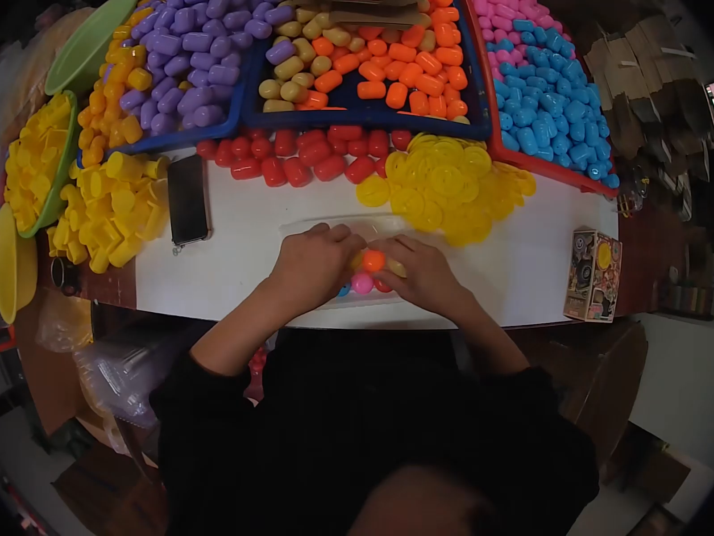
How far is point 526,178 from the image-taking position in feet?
1.371

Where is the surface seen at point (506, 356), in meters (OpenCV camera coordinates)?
(0.204, 0.120, 0.321)

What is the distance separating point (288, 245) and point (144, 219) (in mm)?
293

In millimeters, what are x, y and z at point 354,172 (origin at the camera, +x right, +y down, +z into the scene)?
(-3, -141, 391)

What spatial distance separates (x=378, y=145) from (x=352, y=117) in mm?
66

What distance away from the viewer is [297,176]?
0.382 metres

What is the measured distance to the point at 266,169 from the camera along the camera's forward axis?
0.376 metres

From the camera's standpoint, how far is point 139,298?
15.29 inches

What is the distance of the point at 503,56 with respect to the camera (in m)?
0.358

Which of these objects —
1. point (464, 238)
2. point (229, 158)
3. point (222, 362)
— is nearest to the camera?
point (222, 362)

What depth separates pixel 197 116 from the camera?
0.290 meters

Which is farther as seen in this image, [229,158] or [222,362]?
[229,158]

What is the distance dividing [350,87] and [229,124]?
0.682 feet

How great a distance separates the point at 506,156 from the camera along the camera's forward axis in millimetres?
363

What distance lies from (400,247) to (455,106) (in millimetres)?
272

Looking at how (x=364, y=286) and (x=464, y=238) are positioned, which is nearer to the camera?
(x=364, y=286)

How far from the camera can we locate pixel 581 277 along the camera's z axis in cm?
41.5

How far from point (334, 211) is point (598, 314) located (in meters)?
0.554

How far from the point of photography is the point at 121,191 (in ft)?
0.966

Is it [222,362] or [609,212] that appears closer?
[222,362]

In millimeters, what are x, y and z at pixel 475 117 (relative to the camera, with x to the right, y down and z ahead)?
(189, -240, 361)

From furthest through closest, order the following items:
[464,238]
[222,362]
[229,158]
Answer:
[464,238]
[229,158]
[222,362]

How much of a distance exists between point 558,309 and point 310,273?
1.671ft
